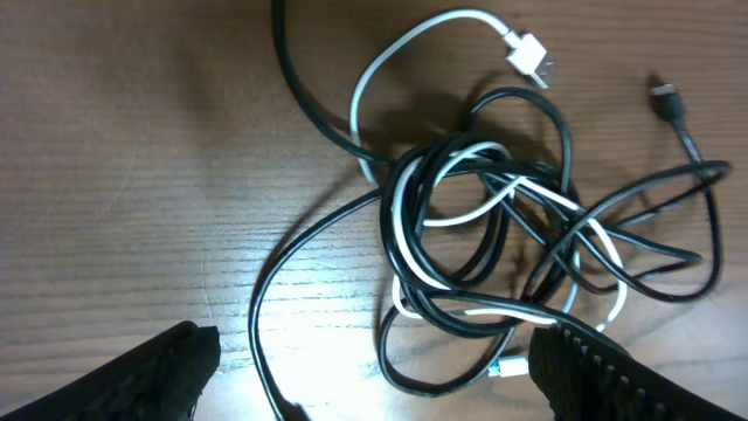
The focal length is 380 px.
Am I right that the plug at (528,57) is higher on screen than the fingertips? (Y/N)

Y.

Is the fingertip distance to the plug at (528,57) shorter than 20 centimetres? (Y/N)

Y.

